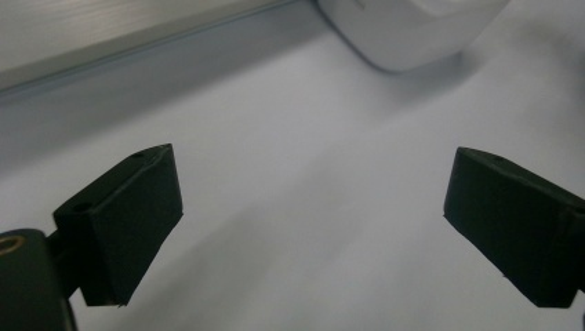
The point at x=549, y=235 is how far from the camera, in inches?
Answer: 2.6 in
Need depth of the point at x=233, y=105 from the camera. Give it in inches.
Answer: 6.9 in
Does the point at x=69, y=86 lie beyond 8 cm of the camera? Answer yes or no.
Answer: yes
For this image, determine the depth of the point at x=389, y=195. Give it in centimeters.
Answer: 16.8 cm
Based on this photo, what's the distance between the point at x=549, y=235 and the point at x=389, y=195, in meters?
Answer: 0.103 m
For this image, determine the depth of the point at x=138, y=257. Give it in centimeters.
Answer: 7.6 cm
